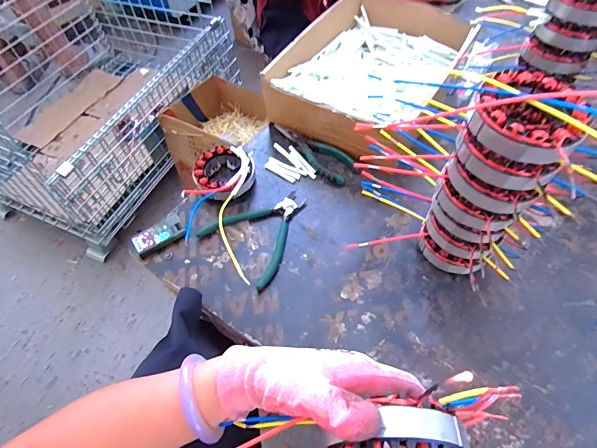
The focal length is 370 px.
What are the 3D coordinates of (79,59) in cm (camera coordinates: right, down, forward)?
(-88.2, -66.3, 147.3)

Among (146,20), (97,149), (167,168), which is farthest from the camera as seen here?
(146,20)

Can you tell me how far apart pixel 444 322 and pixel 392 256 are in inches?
3.91

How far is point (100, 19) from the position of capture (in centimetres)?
143.8

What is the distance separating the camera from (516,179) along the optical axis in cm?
30.7

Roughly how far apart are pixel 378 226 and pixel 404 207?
0.048 metres

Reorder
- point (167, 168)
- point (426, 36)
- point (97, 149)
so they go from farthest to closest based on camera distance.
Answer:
point (167, 168)
point (97, 149)
point (426, 36)

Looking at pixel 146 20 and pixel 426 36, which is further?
pixel 146 20

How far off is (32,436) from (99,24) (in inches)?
63.86

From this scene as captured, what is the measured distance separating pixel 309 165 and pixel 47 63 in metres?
1.363

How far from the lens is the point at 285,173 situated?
0.545 metres

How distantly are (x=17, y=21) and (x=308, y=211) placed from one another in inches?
54.07

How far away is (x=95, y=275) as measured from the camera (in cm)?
112.7

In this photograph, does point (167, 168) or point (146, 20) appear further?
point (146, 20)

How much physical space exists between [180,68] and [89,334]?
2.681ft

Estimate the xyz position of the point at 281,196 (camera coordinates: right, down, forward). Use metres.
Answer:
(-0.024, -0.041, 0.535)

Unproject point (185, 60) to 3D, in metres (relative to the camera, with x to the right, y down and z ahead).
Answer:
(-0.344, -0.497, 1.109)

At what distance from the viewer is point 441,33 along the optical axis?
2.172 feet

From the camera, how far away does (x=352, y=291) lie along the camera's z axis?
1.468 feet

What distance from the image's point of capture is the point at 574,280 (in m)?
0.447

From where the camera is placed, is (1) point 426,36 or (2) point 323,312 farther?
(1) point 426,36

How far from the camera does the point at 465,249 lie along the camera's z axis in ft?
1.359

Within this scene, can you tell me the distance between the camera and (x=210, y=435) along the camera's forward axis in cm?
29.8
